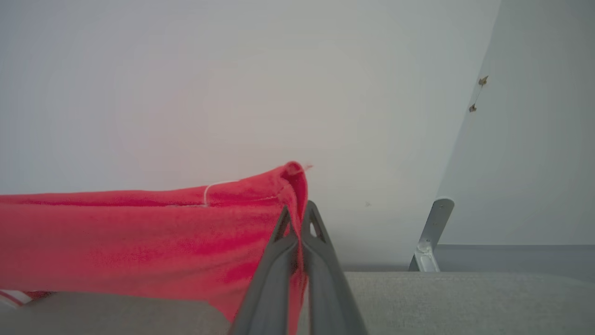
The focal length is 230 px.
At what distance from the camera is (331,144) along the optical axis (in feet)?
1.01

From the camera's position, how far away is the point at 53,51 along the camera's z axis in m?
0.27

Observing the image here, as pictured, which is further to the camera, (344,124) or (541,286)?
(344,124)

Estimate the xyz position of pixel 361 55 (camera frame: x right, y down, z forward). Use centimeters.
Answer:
(6.7, -13.4, 23.8)

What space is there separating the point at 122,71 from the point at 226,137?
0.14 meters

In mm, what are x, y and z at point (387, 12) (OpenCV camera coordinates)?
(85, -162, 212)

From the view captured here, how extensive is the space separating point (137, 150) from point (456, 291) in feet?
1.45

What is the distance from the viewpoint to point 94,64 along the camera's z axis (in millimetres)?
274

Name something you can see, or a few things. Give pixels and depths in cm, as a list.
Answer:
- table (465, 302): 18.3 cm

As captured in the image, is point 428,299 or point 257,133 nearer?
point 428,299

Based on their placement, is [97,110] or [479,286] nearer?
[479,286]

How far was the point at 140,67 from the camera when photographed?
0.27 meters

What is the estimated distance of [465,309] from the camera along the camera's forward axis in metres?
0.18

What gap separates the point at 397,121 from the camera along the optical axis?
27.9 cm

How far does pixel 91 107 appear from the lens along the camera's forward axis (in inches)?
12.34

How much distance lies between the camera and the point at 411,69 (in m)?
0.24

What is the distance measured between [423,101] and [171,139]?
33.8 centimetres

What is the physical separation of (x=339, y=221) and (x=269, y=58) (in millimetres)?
280
